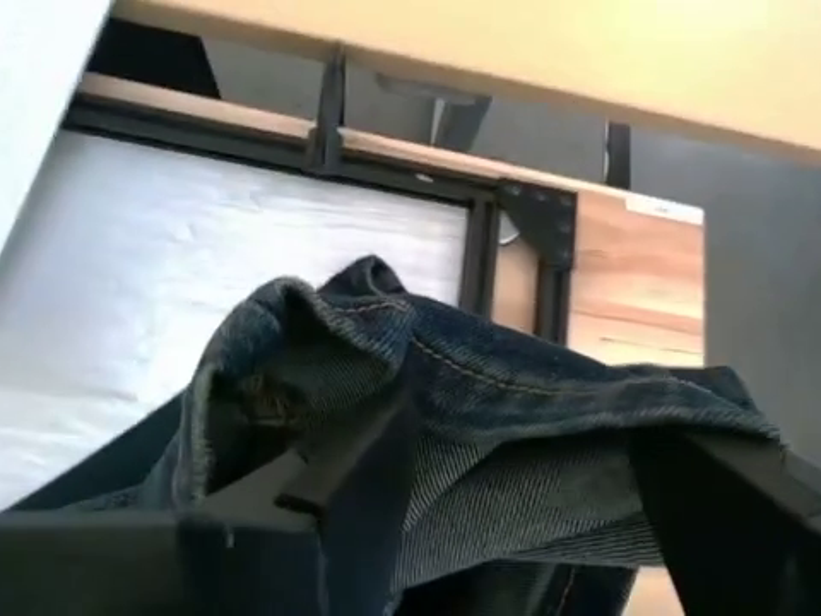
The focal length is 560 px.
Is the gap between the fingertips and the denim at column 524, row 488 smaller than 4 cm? Yes.
